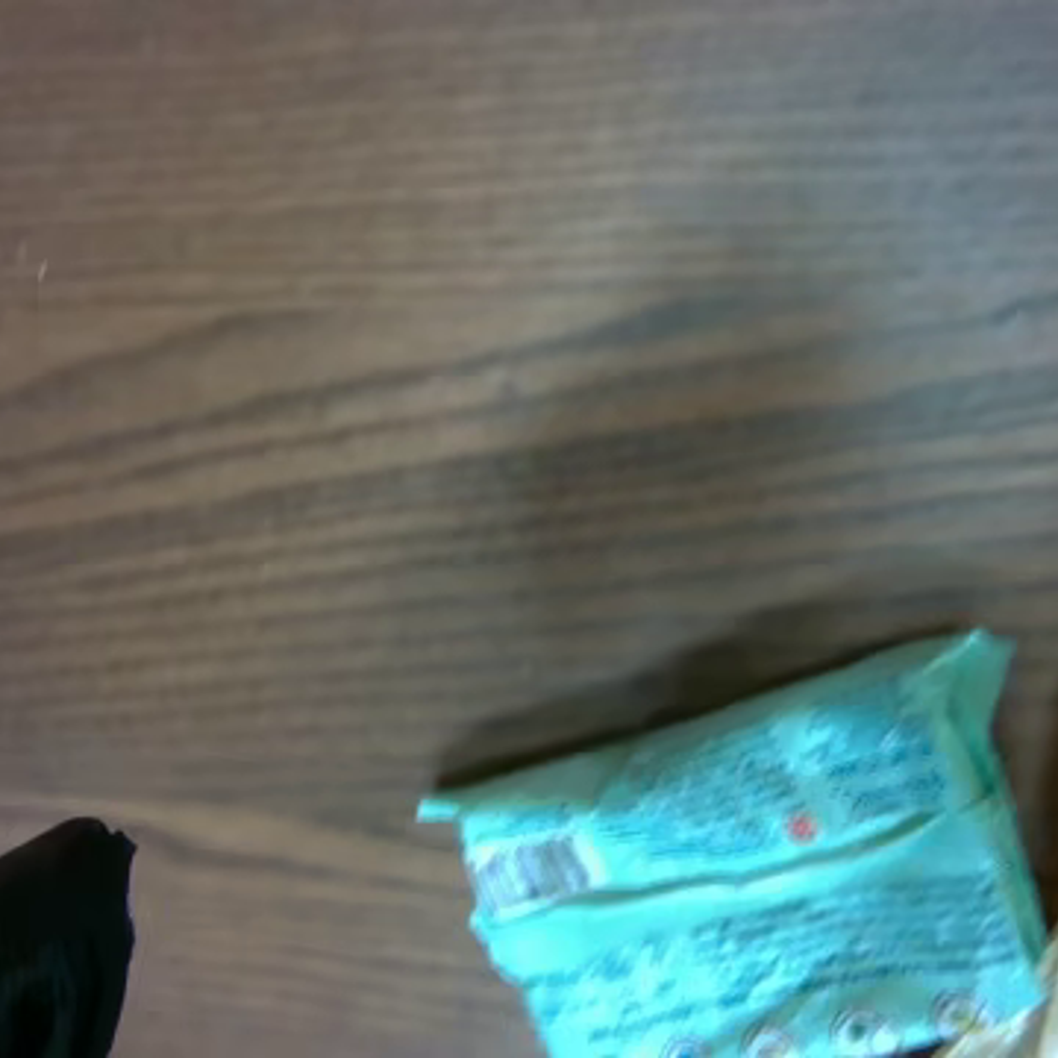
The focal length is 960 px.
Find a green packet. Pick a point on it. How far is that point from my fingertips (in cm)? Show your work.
Where the fingertips would meet: pixel (629, 874), depth ≈ 9.5 cm
Green packet: pixel (753, 883), depth ≈ 18.8 cm
Ahead = object depth - fingertip depth = 18.8 - 9.5 = 9.3 cm
Right of the fingertips ≈ 2.4 cm
Down from the fingertips ≈ 3.6 cm
Distance = sqrt(ahead^2 + right^2 + down^2) = sqrt(9.3^2 + 2.4^2 + 3.6^2) = 10.3 cm
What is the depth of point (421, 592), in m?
0.215
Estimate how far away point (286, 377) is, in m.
0.212
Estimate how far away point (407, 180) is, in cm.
20.0
